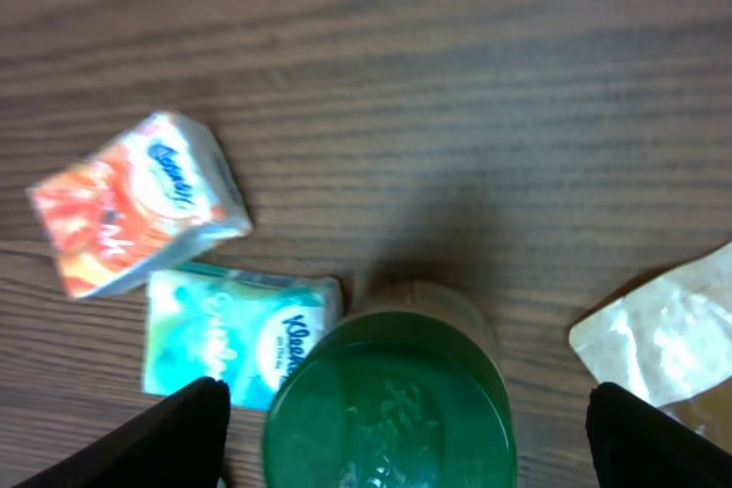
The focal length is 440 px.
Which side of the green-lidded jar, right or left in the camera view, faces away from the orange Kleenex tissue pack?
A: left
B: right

B

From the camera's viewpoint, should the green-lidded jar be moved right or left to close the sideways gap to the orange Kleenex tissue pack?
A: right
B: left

B

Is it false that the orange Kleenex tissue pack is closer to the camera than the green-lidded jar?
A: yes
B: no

A

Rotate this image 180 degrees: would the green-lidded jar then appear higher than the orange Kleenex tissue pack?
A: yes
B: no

A

